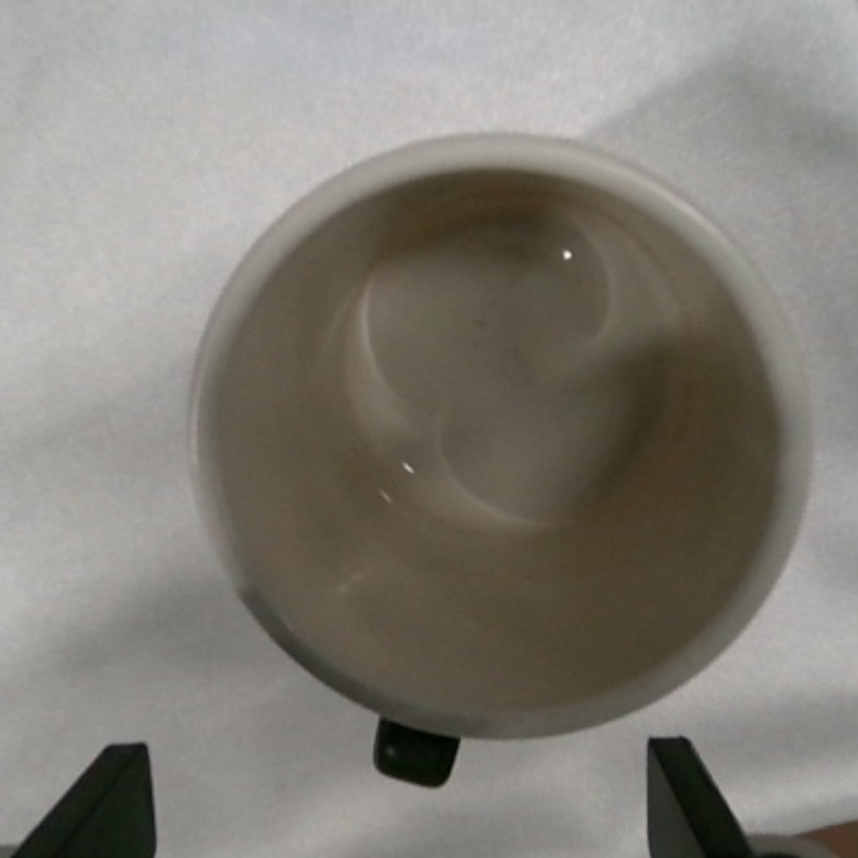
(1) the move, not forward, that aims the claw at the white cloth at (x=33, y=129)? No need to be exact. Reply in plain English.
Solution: To face the white cloth head-on, the hand should translate 9 cm left and 13 cm up.
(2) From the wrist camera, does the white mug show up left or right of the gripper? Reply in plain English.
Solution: Relative to the end effector, the white mug falls on the right.
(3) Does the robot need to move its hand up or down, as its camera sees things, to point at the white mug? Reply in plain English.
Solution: As shown by the wrist cam, the gripper reaches the white mug in aim by moving up.
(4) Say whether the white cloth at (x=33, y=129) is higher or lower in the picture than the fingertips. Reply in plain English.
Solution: The white cloth at (x=33, y=129) is higher in the picture.
